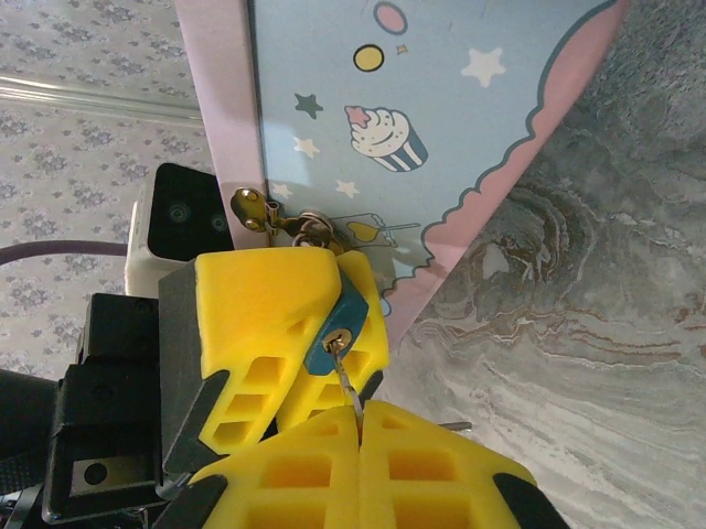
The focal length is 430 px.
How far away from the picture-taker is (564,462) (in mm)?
171

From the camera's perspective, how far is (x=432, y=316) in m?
0.28

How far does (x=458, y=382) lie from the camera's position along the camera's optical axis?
248 mm

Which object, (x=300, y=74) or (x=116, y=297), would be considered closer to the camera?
(x=300, y=74)

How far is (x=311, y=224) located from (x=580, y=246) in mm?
110

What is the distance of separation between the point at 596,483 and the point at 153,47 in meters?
0.76

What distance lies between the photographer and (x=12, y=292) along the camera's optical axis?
0.65 meters

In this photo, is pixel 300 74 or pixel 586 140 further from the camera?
pixel 586 140

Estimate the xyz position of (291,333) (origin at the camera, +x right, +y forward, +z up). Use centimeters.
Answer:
(-1.5, 10.2, -1.6)

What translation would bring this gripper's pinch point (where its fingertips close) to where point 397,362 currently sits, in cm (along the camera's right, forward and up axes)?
(3.2, 23.7, -4.0)

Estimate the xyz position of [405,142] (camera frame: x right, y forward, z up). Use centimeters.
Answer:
(1.0, 8.8, 2.5)

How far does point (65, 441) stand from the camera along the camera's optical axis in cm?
11.9

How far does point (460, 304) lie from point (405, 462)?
0.18 metres

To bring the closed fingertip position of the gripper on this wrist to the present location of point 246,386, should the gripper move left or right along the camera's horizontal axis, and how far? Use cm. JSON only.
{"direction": "left", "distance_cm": 2.7}

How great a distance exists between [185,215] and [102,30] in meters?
0.63

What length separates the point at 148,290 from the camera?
16.4 centimetres

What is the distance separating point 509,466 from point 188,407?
74mm

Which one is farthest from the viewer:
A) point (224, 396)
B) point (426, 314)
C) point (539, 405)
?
point (426, 314)

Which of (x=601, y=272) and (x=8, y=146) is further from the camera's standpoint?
(x=8, y=146)

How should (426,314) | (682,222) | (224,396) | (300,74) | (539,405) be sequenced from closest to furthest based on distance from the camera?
1. (300,74)
2. (224,396)
3. (682,222)
4. (539,405)
5. (426,314)

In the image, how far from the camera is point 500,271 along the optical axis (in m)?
0.22

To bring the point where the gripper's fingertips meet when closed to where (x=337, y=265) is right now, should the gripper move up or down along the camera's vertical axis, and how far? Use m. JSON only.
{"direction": "up", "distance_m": 0.035}

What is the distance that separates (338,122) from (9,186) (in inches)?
32.26

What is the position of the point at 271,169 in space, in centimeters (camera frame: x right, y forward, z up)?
(-2.1, 11.1, 2.4)

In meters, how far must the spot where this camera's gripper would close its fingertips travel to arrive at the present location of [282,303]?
0.03

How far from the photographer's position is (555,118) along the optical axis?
71mm

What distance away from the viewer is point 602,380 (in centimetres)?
15.6
